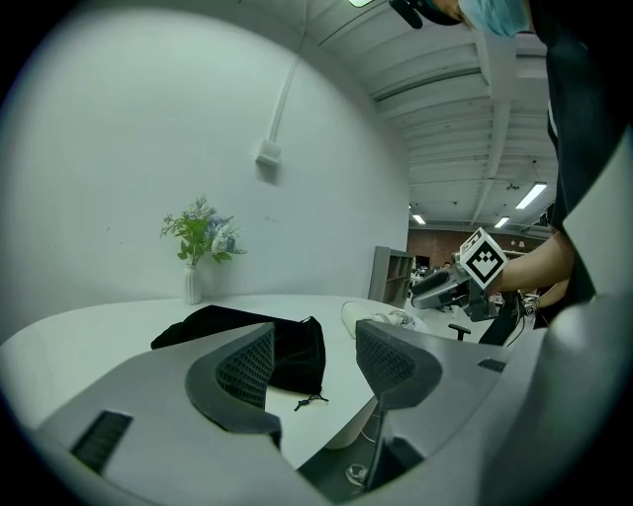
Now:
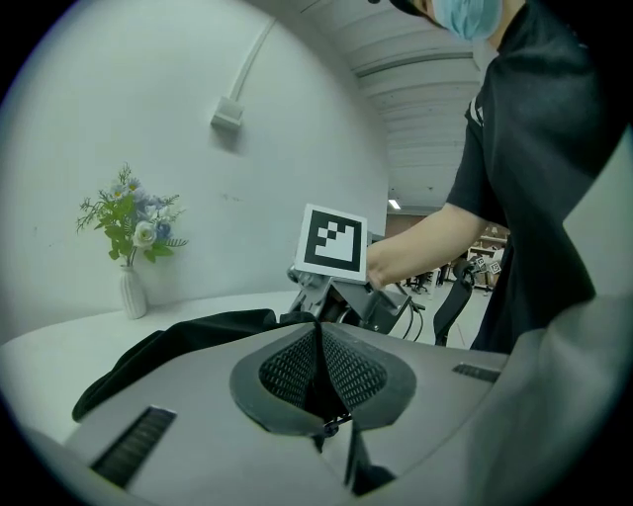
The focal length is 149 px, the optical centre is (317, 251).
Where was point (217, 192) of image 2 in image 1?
[262, 215]
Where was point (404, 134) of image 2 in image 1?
[423, 152]
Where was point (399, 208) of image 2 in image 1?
[423, 223]
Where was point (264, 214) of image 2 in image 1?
[296, 233]
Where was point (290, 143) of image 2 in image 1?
[317, 174]
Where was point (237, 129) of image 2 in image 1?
[276, 166]
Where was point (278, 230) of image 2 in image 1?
[307, 245]
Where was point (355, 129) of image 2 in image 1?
[375, 153]
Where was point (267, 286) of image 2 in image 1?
[295, 290]
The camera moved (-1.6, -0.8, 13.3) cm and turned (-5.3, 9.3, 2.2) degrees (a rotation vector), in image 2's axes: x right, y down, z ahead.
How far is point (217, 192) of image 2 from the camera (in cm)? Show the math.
Same point in image 1: (262, 215)
Lens distortion: too large to triangulate
Depth by eye ≈ 39.4 cm
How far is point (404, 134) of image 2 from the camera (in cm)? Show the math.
Same point in image 1: (423, 152)
Lens distortion: too large to triangulate
Depth by eye ≈ 171.5 cm
